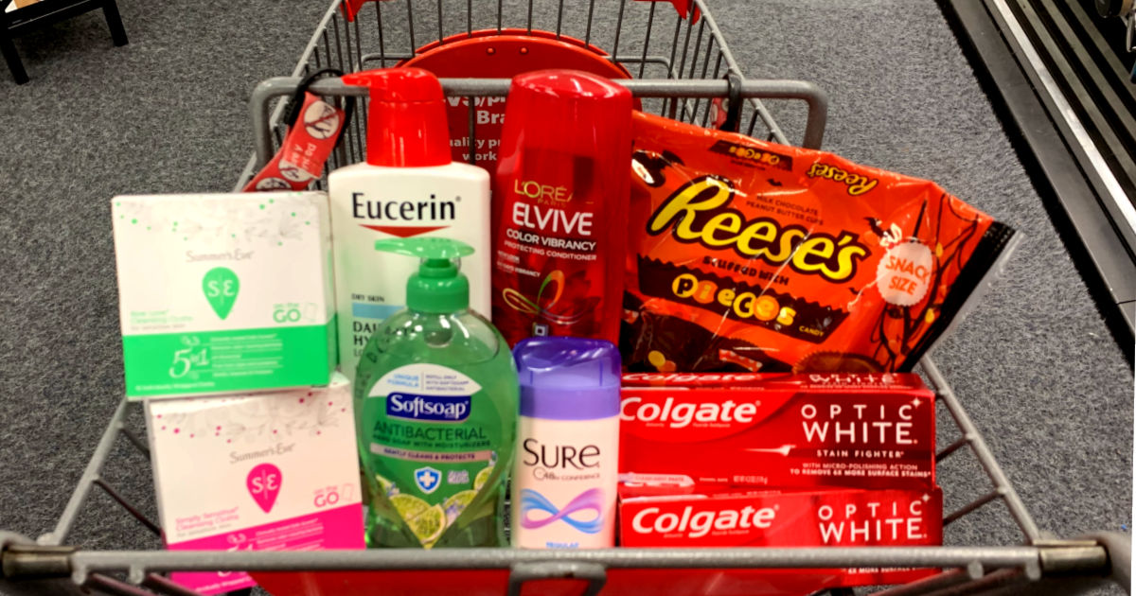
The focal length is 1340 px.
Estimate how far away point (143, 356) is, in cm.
76.1
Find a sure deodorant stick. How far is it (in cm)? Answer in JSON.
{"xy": [567, 444], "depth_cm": 80.1}
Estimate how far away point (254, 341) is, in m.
0.77
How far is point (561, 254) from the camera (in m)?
0.89
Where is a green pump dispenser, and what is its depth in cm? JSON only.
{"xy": [436, 411], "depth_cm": 79.1}
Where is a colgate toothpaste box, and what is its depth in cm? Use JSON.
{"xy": [780, 428], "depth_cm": 83.9}
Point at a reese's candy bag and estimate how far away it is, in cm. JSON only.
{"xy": [789, 255], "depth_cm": 91.9}
